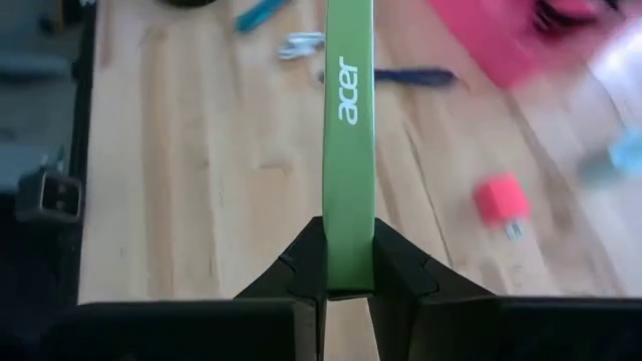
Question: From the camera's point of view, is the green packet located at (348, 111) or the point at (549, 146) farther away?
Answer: The point at (549, 146)

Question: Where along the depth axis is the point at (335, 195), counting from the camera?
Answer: 96 millimeters

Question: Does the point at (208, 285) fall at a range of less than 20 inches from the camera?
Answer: Yes

